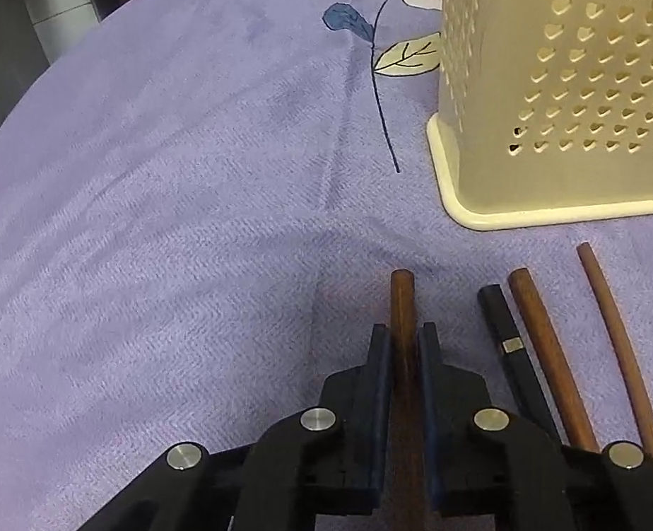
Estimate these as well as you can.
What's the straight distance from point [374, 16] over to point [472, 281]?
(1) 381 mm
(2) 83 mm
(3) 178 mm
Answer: 3
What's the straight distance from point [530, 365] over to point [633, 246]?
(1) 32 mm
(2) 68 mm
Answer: 2
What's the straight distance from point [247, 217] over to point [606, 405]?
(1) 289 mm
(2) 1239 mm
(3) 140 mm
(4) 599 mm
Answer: 3
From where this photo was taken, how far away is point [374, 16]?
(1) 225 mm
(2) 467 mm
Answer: 1
